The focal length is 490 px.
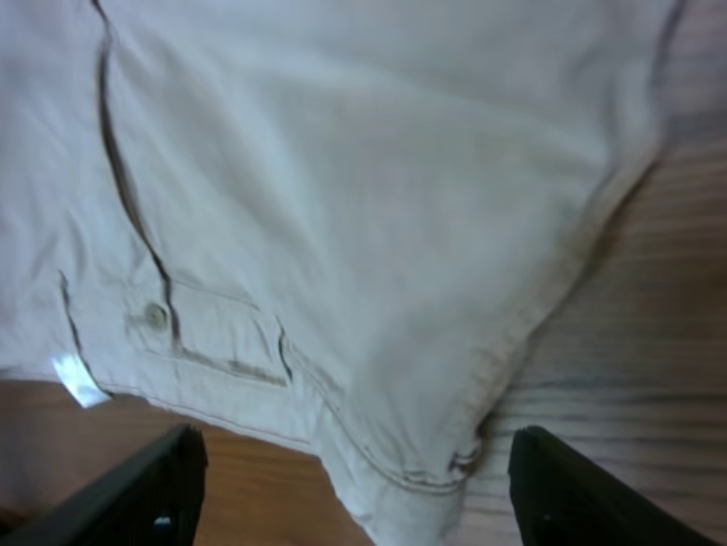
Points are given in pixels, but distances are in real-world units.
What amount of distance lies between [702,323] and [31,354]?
437 mm

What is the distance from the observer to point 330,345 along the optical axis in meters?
0.23

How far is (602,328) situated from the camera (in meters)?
0.18

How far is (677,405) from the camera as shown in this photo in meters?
0.17

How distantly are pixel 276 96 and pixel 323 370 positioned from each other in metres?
0.13

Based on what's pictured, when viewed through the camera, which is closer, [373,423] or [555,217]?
[555,217]

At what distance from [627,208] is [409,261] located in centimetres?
8.3

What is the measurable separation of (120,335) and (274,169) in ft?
0.53

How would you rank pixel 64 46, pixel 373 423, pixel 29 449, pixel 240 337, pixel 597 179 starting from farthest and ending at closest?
pixel 29 449 > pixel 64 46 > pixel 240 337 > pixel 373 423 > pixel 597 179

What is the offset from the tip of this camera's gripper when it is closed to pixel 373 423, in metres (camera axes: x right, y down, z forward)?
(0.006, 0.034, 0.129)

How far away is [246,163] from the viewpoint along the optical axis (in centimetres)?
24.1

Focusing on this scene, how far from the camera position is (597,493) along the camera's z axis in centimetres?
6.6

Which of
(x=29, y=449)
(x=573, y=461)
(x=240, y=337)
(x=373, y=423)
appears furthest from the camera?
(x=29, y=449)

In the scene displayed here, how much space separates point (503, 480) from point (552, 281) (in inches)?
3.51

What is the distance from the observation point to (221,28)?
0.23 m

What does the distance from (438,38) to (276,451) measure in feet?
0.72

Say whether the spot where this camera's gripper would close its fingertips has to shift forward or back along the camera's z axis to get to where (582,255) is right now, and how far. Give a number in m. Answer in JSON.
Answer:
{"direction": "forward", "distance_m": 0.082}

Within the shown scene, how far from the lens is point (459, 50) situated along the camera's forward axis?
0.600ft

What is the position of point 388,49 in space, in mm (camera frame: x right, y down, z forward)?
(10, -89, 196)

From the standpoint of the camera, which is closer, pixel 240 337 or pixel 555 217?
pixel 555 217

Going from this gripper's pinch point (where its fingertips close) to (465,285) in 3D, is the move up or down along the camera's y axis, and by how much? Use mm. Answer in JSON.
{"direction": "up", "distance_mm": 29}

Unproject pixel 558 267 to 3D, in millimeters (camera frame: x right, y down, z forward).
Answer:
(71, -2, 181)

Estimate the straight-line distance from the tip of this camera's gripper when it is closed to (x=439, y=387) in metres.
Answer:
0.12

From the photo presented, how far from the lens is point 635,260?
0.559ft

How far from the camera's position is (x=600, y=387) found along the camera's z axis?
0.607ft

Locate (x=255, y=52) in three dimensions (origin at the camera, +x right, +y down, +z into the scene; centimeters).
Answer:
(-5.0, -10.2, 22.6)
